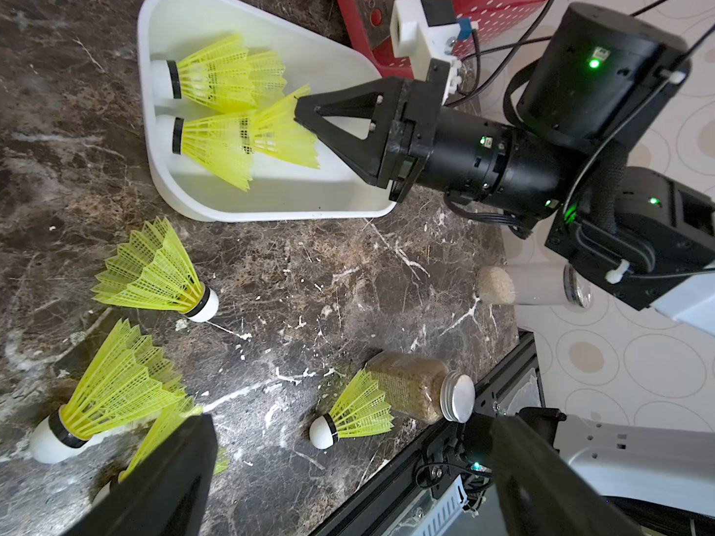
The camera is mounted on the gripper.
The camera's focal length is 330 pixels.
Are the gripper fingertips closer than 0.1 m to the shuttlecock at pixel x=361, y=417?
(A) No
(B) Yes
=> (A) No
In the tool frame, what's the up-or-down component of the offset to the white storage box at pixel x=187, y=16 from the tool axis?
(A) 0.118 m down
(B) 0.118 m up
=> (B) 0.118 m up
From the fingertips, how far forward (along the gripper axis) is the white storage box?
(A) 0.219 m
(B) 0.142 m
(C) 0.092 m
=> (A) 0.219 m
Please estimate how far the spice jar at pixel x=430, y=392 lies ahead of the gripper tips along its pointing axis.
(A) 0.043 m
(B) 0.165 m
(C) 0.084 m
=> (B) 0.165 m
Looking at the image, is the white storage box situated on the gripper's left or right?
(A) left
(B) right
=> (A) left
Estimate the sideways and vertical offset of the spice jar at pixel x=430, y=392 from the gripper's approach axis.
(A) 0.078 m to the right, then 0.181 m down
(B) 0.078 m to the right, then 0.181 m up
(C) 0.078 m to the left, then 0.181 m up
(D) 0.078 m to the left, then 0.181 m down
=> (A) 0.078 m to the right, then 0.181 m down
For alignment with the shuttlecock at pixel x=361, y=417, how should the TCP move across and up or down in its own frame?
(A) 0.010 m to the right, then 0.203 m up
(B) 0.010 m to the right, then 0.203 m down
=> (B) 0.010 m to the right, then 0.203 m down
